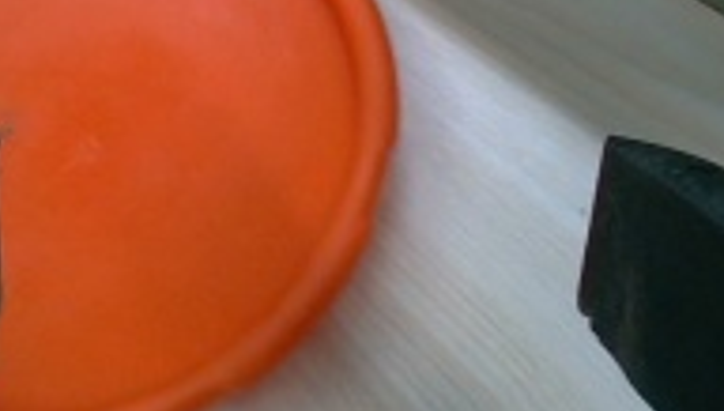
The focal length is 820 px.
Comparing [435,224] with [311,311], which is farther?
[435,224]

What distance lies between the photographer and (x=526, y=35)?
200mm

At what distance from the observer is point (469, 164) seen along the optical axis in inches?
7.44

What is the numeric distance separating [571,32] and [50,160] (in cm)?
12.8

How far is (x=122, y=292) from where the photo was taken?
17.8 cm

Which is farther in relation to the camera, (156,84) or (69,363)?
(156,84)

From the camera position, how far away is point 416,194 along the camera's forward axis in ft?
0.61

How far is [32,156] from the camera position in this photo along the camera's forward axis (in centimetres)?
19.3

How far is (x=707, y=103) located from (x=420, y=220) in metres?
0.07

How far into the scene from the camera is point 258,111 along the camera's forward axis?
0.19 m

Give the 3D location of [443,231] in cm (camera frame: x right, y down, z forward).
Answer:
(1.6, 0.5, 18.4)

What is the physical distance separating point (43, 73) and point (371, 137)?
3.63 inches

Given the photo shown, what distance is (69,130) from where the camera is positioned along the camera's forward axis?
0.638 ft

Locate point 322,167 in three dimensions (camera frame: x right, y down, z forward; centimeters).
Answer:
(-0.9, -0.8, 17.8)

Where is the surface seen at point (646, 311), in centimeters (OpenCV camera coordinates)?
(2.9, 1.1, 9.5)

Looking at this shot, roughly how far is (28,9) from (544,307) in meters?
0.15

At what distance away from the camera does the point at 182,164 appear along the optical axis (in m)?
0.19

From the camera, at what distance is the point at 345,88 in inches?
7.09

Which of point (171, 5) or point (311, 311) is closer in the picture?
point (311, 311)

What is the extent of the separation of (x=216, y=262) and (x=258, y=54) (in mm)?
50
